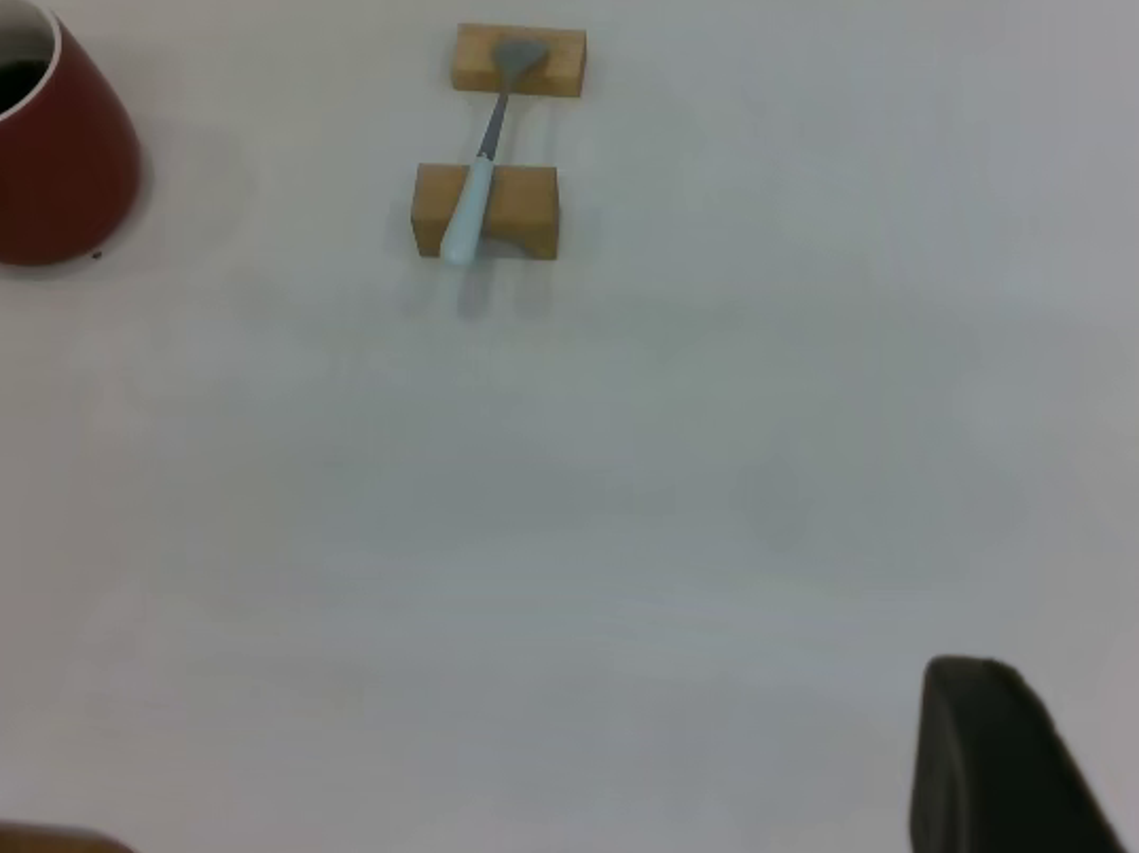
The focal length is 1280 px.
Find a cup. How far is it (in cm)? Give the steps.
Location: (24, 164)
Edge pixels: (28, 1), (28, 265)
Apparent span = 265 - 1 = 264 px
Actual span ≈ 10.9 cm
Distance = focal length · actual span / apparent span = 1280 · 10.9 / 264 = 52.8 cm
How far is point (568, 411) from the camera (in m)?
0.526
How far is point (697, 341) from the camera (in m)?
0.541
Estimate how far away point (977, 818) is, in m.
0.092
